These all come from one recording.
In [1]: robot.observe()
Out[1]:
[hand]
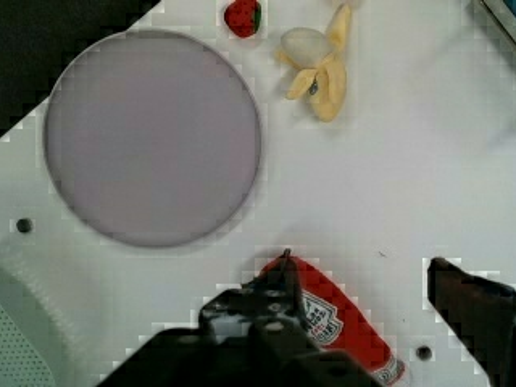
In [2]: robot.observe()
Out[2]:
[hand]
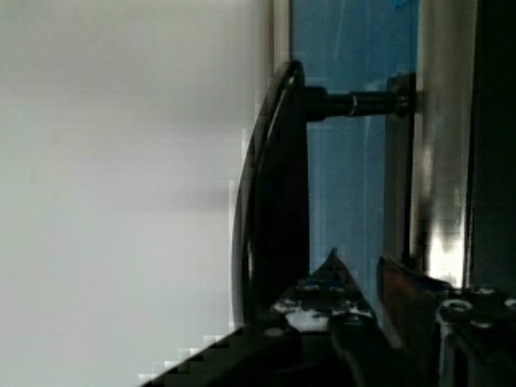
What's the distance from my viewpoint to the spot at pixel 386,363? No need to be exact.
8 cm
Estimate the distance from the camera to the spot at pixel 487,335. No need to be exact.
11 cm
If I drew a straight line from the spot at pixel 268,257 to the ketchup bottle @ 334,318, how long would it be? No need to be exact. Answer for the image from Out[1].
10 cm
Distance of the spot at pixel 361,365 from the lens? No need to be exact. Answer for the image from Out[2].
8 cm
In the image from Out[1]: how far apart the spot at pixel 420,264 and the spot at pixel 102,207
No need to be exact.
36 cm
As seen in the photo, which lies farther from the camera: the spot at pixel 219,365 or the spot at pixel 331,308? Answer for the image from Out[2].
The spot at pixel 331,308
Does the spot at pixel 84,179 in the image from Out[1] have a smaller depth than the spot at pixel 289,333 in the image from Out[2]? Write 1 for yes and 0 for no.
0
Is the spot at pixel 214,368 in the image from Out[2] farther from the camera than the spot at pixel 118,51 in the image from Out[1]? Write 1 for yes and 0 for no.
0
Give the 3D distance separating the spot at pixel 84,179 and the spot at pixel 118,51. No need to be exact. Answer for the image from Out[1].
14 cm
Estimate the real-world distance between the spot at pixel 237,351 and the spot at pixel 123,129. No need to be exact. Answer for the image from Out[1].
46 cm
